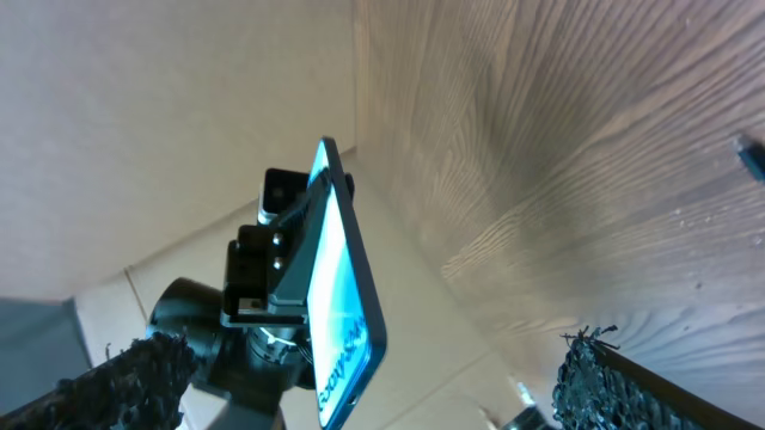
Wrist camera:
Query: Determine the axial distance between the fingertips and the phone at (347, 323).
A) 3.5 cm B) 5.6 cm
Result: B
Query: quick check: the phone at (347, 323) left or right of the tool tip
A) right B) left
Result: B
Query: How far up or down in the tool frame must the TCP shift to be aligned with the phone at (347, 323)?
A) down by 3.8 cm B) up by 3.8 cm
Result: A
